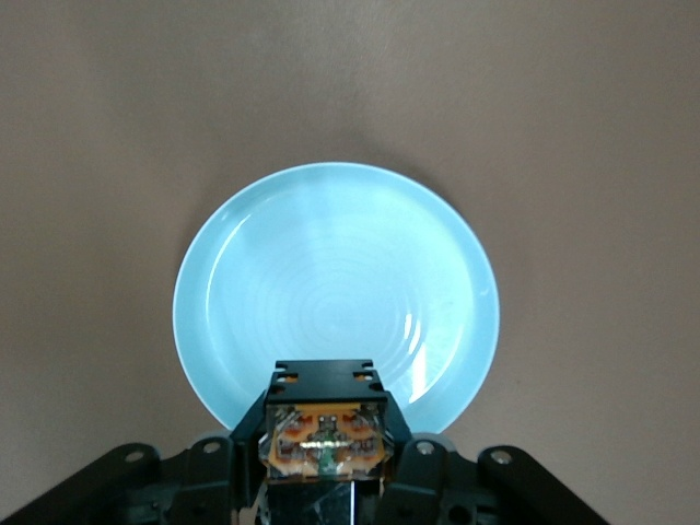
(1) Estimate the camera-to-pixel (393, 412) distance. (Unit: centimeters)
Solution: 13.5 centimeters
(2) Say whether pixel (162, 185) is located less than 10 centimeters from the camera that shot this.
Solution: No
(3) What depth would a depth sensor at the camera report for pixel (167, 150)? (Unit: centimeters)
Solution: 23.6 centimeters
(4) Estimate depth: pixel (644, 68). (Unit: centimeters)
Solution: 23.0 centimeters
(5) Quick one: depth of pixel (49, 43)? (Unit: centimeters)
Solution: 22.1 centimeters
